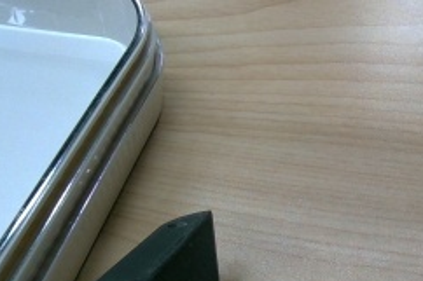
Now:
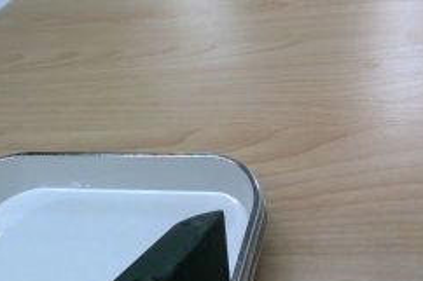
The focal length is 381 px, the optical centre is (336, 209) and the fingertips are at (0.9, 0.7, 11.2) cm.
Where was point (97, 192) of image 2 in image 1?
out of view
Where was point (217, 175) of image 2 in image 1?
[104, 13]
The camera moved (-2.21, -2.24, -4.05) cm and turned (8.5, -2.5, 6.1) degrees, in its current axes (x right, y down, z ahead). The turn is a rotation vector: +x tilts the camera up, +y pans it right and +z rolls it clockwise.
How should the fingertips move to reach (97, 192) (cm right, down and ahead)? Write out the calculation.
Match in image 1: out of view, so can't triangulate
Depth by eye ≈ 19.7 cm
Right of the camera ≈ -12.5 cm
Down from the camera ≈ -0.8 cm
Offset = (right, down, depth) - fingertips = (-12.5, -0.8, 19.7) - (0.9, 0.7, 11.2) = (-13.4, -1.5, 8.5) cm
Between the fingers? no
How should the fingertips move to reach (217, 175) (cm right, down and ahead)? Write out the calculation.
Match in image 1: (104, 13)
Lens distortion: small
With the camera's turn undone = (104, 13) rotated by (-8.5, 2.5, -6.1) degrees = (123, 106)
Disparity in x = 123 - 217 = -94 px
Pixels from centre = 123 - 336 = -213 px
Depth = (focal length * move right - pixels from centre * move ahead) / disparity = (381 * (-2.21) - (-213) * (-4.05)) / (-94) = (-842.01 - 862.65) / (-94) = -1704.66 / (-94) = 18.1 cm
Right of the camera = (x - centre x) * depth / focal length = (217 - 336) * 18.1 / 381 = -5.7 cm
Down from the camera = (y - centre y) * depth / focal length = (175 - 209) * 18.1 / 381 = -1.6 cm
Offset = (right, down, depth) - fingertips = (-5.7, -1.6, 18.1) - (0.9, 0.7, 11.2) = (-6.6, -2.3, 6.9) cm
Between the fingers? no
